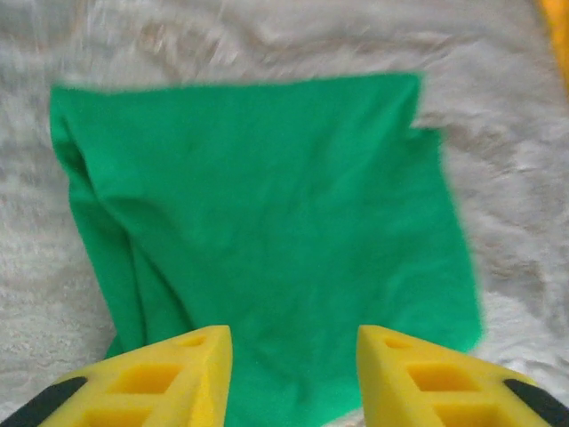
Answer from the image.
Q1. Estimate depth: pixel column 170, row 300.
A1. 17.2cm

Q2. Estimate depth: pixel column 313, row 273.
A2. 20.3cm

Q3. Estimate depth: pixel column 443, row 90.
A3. 31.6cm

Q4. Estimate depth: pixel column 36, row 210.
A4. 18.2cm

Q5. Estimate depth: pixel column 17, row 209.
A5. 17.9cm

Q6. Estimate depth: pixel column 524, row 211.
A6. 32.7cm

